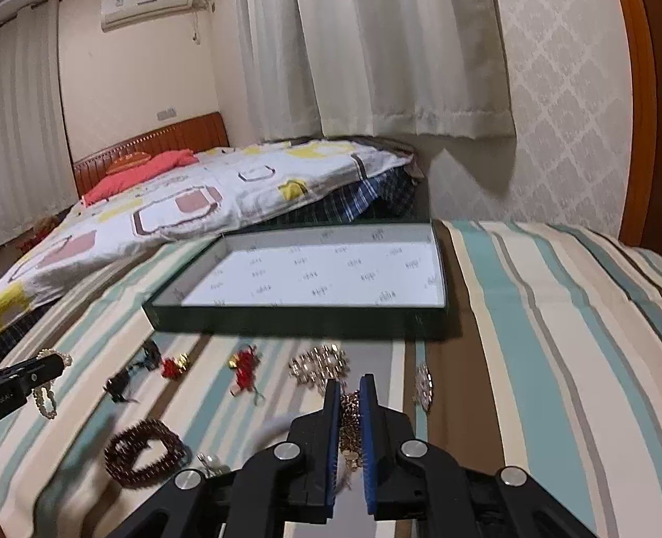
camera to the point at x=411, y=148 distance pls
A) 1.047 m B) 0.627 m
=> A) 1.047 m
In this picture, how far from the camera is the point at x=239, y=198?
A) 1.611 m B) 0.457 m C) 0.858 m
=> C) 0.858 m
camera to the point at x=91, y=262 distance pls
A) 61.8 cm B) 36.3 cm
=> A) 61.8 cm
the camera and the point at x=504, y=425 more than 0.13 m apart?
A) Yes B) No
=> A) Yes
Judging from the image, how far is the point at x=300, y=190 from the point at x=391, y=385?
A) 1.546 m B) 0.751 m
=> B) 0.751 m
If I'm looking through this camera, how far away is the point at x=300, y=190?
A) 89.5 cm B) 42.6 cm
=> A) 89.5 cm
